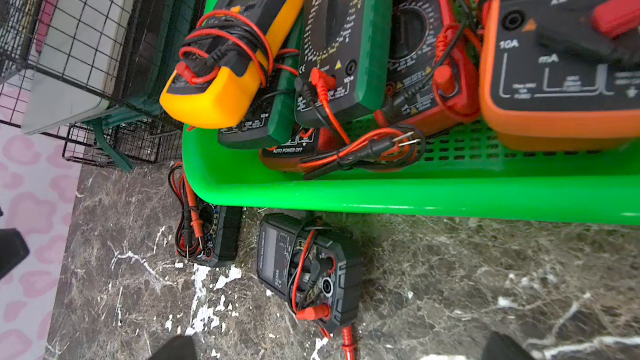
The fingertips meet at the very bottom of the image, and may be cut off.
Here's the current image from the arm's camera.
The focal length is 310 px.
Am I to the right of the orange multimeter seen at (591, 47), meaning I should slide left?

No.

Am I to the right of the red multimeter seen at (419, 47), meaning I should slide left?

No.

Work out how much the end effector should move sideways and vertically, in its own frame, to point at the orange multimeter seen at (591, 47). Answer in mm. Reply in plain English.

To line the gripper up with the orange multimeter seen at (591, 47) in its own frame, it should move 100 mm right and 77 mm up.

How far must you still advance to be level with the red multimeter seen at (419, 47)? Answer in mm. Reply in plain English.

The axial distance from the jaws to the red multimeter seen at (419, 47) is 175 mm.

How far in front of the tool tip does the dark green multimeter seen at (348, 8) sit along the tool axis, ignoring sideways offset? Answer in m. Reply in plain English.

Only counting the approach direction, the dark green multimeter seen at (348, 8) is forward of the fingertip plane by 0.172 m.

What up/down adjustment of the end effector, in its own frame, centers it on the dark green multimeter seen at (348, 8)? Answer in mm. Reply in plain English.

The gripper's vertical error to the dark green multimeter seen at (348, 8), expressed in its own frame, is 91 mm up.

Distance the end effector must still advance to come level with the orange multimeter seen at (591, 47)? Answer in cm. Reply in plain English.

In the gripper's forward direction, the gap from the tips to the orange multimeter seen at (591, 47) measures 6.9 cm.

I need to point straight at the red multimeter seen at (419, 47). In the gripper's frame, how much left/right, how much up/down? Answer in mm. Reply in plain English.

The sideways and vertical offset from the gripper's axis to the red multimeter seen at (419, 47) is 57 mm right and 68 mm up.

